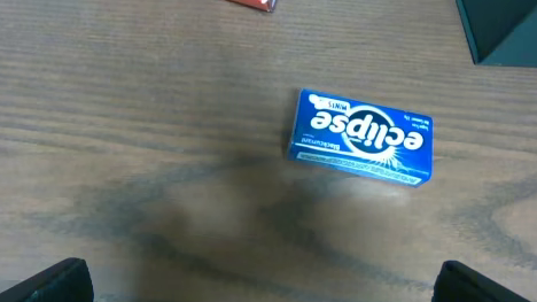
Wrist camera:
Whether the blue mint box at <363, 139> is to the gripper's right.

Yes.

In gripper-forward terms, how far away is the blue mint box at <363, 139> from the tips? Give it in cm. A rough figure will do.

Roughly 11 cm.

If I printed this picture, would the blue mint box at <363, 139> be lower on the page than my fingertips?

No.

